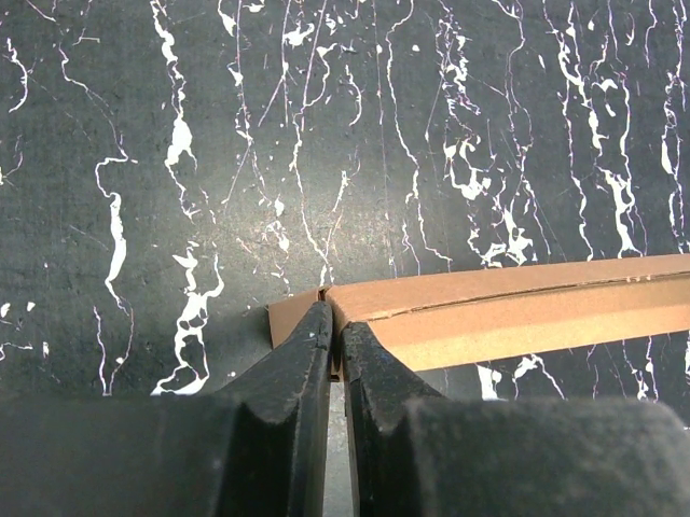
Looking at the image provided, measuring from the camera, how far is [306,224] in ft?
0.940

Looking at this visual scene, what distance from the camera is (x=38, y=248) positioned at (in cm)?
24.5

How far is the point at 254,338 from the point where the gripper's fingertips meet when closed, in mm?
136

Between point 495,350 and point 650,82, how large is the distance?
33.8 cm

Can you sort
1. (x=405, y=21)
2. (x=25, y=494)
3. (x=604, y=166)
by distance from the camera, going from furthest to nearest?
(x=604, y=166), (x=405, y=21), (x=25, y=494)

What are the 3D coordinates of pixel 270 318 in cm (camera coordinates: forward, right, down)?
(27.4, -4.4, 3.5)

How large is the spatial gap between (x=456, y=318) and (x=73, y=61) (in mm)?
249

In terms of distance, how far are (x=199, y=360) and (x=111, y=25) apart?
197 mm

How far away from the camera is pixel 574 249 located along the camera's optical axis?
34.1 centimetres

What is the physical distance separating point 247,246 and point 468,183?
6.12 inches

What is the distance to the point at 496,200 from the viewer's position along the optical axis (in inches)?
12.82

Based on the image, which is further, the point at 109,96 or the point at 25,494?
the point at 109,96

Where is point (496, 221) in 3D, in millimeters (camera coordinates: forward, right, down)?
(324, 105, -26)

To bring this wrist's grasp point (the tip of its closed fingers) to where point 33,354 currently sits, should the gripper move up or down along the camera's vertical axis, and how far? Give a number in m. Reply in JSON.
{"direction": "down", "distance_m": 0.031}

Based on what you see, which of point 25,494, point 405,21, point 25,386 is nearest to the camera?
point 25,494

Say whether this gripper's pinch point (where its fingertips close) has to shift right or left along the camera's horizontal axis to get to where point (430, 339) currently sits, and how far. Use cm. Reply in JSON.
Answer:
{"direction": "right", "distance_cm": 3.1}

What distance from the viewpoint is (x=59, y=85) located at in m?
0.253

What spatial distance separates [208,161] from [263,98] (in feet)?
0.171

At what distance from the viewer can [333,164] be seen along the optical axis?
0.965ft

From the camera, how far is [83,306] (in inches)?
9.79

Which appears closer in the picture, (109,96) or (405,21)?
(109,96)

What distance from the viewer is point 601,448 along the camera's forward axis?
3.1cm

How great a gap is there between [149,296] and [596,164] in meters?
0.328

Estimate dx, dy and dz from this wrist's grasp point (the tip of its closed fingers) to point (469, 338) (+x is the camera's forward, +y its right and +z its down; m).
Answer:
(0.009, 0.045, 0.008)

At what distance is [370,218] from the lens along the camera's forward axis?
29.8cm

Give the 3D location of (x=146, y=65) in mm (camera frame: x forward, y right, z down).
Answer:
(267, -114, -111)
